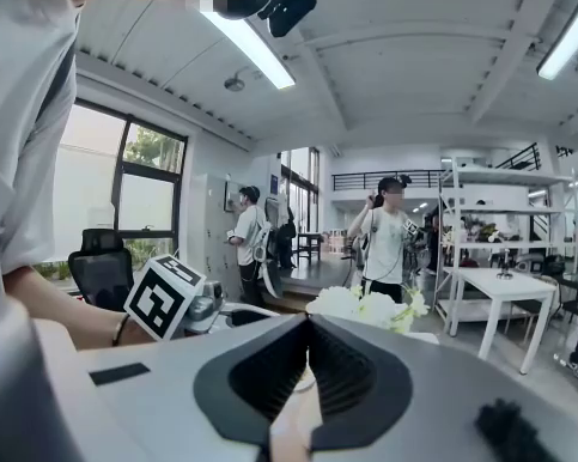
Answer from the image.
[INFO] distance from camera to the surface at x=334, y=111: 2.02 metres
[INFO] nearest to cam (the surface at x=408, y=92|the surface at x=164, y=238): the surface at x=408, y=92
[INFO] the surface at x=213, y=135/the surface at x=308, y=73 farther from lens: the surface at x=213, y=135
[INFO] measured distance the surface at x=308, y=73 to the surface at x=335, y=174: 3.08 metres
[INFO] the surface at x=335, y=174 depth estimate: 4.49 metres
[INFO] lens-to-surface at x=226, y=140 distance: 2.89 metres
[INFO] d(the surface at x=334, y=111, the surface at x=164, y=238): 2.97 metres
